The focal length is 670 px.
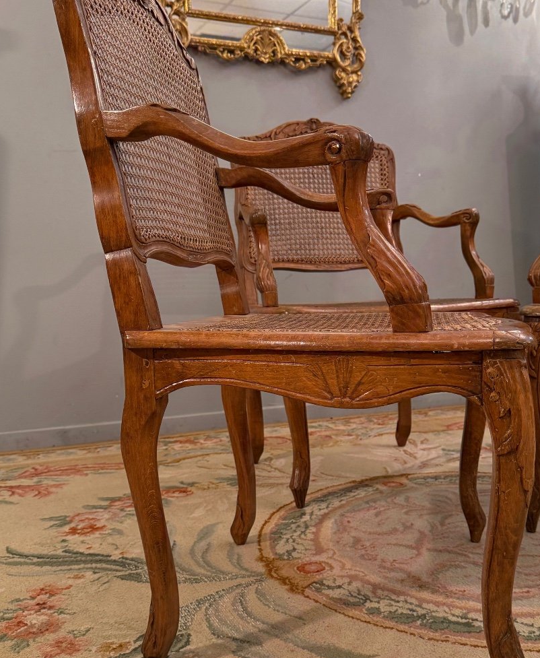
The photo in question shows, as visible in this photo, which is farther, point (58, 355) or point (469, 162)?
point (469, 162)

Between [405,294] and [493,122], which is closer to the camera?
[405,294]

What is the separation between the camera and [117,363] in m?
2.48

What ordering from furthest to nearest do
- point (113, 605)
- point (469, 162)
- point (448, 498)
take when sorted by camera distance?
point (469, 162), point (448, 498), point (113, 605)

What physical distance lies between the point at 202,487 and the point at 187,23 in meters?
1.71

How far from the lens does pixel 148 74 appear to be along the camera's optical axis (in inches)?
44.6

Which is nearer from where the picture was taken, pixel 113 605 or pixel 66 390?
pixel 113 605

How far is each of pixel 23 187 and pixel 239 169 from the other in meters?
1.37

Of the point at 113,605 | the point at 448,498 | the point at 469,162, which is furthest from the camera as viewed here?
the point at 469,162

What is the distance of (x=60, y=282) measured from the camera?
95.4 inches

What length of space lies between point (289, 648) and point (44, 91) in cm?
208

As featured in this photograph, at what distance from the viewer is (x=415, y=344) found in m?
0.79

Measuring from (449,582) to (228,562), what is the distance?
1.39ft

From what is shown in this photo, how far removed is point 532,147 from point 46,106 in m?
2.13

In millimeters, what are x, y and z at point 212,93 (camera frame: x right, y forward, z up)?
(-221, 2583, 904)

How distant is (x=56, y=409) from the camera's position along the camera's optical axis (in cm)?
243

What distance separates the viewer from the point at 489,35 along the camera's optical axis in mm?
2990

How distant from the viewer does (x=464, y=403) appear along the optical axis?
3048mm

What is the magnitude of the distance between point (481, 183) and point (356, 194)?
2.39 metres

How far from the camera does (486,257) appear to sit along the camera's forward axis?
9.92ft

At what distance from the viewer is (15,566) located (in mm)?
1327

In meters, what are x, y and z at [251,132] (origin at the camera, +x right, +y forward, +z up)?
(-0.07, 2.64, 0.77)

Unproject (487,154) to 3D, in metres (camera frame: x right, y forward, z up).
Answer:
(0.99, 3.01, 0.79)
